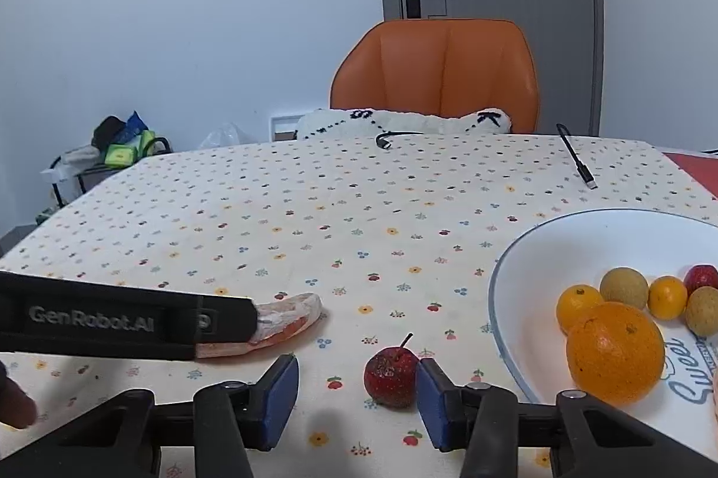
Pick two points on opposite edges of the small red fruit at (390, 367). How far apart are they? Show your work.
Physical span ≈ 2.5 cm
Edges: (388, 406), (392, 347)
Apparent span = sqrt((392 - 388)^2 + (406 - 347)^2) = 59 px
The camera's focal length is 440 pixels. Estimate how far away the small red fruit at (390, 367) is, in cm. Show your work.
Distance from the camera = focal length * physical span / apparent span = 440 * 2.5 / 59 = 18.6 cm
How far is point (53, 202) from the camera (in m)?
2.066
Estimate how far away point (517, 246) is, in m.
0.208
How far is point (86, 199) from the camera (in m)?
0.461
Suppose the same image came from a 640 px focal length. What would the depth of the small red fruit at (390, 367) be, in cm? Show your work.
Distance from the camera = focal length * physical span / apparent span = 640 * 2.5 / 59 = 27.1 cm
